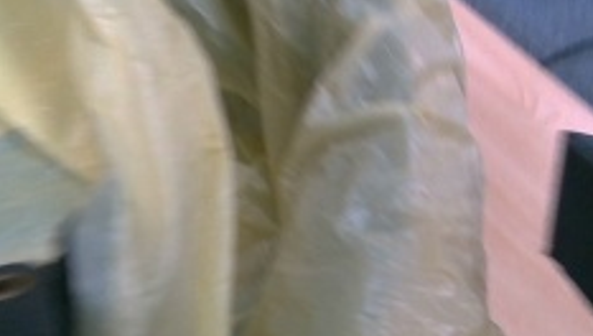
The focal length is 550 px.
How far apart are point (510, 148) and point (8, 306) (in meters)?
0.427

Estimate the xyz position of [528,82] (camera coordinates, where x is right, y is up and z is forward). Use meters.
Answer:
(0.204, 0.075, 0.471)

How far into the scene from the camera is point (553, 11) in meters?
1.374

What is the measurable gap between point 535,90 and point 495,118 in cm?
5.3

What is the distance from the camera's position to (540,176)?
0.428 metres

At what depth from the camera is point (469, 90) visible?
0.462m

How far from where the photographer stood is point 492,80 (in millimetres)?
470

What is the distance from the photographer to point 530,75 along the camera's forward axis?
1.559ft

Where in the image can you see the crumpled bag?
(174, 24)

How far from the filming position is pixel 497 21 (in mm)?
1343

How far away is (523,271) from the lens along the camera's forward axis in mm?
391

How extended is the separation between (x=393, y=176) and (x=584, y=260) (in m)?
0.074

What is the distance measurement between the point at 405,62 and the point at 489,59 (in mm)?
343

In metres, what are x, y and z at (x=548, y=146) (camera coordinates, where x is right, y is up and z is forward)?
(0.208, 0.018, 0.442)

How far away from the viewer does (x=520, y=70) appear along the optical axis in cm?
47.7
